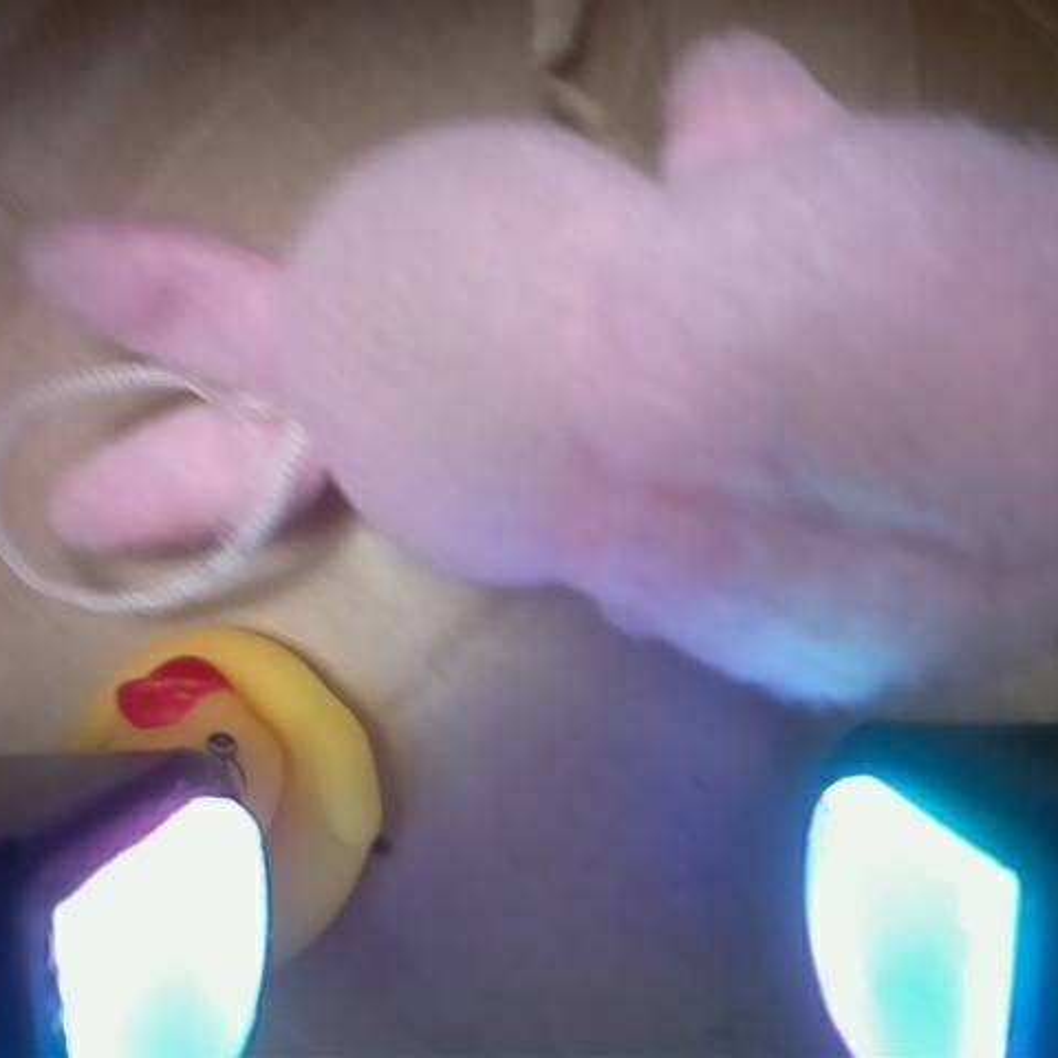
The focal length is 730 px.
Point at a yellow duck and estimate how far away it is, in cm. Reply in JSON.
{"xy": [225, 693], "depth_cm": 7.3}
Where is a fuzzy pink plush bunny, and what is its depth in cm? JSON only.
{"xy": [838, 395], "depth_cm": 4.0}
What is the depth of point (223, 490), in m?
0.067
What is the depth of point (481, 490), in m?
0.050
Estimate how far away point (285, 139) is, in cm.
7.8
